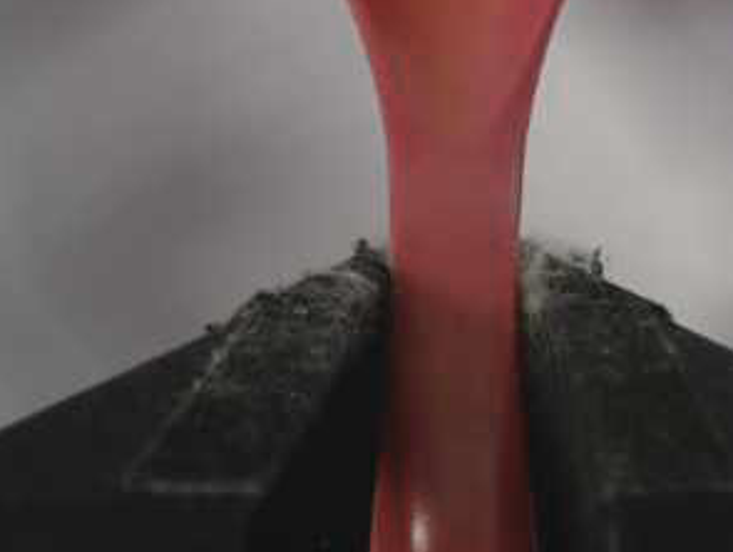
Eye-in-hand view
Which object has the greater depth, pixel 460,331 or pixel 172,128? pixel 172,128
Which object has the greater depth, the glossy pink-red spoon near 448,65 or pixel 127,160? pixel 127,160
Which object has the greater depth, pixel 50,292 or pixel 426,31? pixel 50,292
